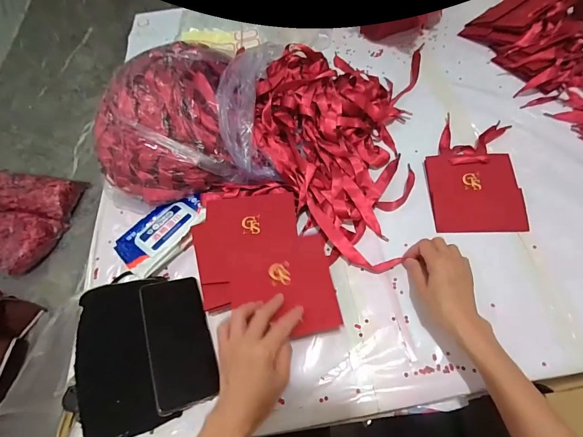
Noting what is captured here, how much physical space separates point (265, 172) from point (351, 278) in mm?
213

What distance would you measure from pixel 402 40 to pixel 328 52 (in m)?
0.174

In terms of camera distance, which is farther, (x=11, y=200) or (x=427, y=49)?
(x=11, y=200)

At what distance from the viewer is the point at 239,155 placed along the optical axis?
1.655 feet

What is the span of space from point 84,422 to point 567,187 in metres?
0.756

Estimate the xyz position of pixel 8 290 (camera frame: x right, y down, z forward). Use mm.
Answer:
(-1149, 292, 1412)

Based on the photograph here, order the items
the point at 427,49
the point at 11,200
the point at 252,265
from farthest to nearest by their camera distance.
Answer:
the point at 11,200 → the point at 427,49 → the point at 252,265

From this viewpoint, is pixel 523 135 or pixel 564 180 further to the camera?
pixel 523 135

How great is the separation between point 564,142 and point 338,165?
16.10 inches

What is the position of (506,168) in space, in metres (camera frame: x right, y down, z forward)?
(0.359, -0.083, 0.526)

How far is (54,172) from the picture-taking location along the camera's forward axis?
5.749ft

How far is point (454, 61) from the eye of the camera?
690 millimetres

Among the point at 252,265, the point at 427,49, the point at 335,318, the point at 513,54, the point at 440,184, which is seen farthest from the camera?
the point at 427,49

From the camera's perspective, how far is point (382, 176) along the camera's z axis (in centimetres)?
54.7

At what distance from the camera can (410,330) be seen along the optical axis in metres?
0.439

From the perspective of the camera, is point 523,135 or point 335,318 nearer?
point 335,318

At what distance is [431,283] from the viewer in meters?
0.408

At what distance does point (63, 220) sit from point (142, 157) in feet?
4.137

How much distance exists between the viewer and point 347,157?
538 mm

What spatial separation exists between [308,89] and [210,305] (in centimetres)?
40.8

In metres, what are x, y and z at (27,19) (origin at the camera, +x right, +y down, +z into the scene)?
(-1.615, -1.225, 2.122)

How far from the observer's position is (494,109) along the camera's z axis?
61.3 cm

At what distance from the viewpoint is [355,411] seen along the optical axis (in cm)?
40.3
